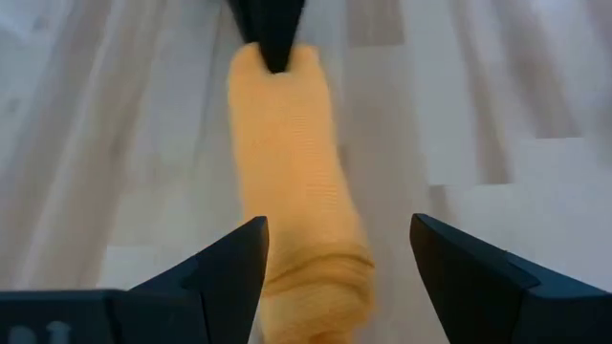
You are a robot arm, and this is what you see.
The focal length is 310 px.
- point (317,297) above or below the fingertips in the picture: below
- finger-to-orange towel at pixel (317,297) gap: 39 millimeters
